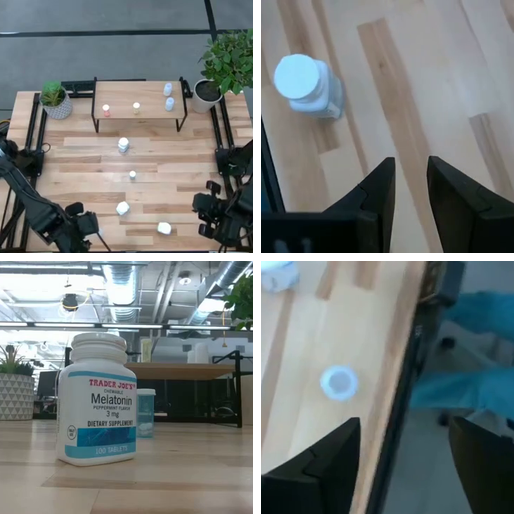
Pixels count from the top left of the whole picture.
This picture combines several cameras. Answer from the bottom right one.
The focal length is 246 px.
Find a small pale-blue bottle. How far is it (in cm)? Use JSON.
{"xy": [339, 383], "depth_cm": 27.1}
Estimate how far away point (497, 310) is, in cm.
72.2
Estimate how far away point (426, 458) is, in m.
1.12
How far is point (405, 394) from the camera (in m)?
0.29
